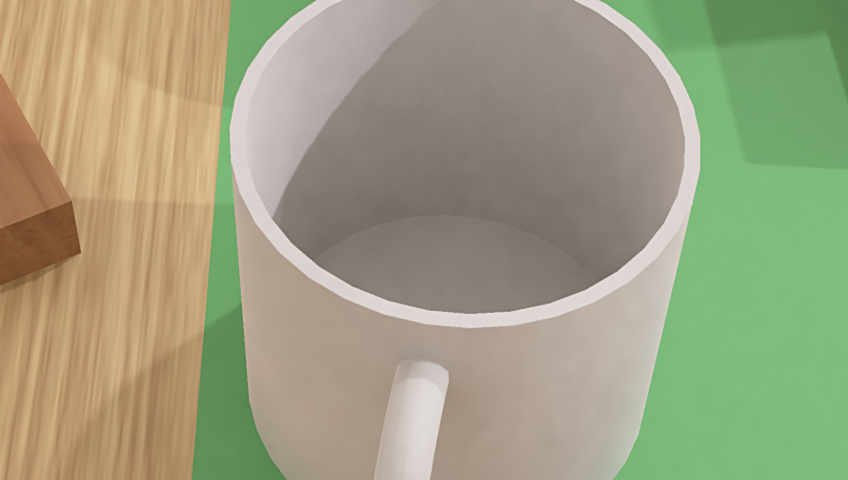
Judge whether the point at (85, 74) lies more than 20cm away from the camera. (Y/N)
Y
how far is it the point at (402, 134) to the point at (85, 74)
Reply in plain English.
About 10.0cm, straight-line.
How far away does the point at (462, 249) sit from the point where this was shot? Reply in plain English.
Estimated at 46.2cm.
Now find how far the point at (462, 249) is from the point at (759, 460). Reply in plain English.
Around 8.5cm, point to point.
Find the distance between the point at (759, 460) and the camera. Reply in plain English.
Looks like 43.5cm.
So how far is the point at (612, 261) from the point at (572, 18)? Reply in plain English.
The distance is about 6.7cm.
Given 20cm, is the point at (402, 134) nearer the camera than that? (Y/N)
N
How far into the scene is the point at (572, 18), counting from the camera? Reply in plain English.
Roughly 40.3cm.
